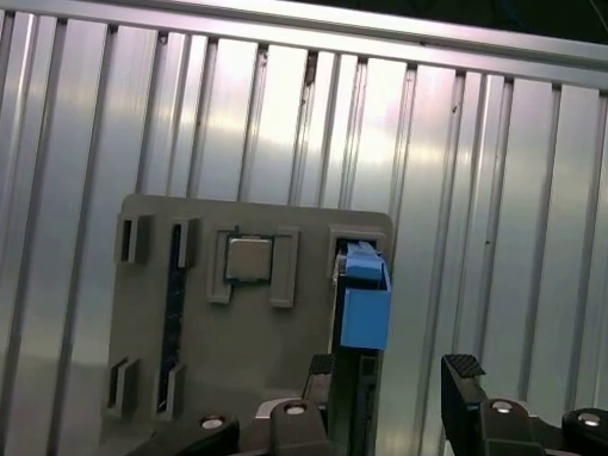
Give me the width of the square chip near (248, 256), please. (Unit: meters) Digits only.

0.032

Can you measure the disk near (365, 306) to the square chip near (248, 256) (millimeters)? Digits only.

164

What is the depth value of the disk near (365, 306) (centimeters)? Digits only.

21.3

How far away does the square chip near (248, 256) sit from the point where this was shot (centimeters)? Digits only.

35.2

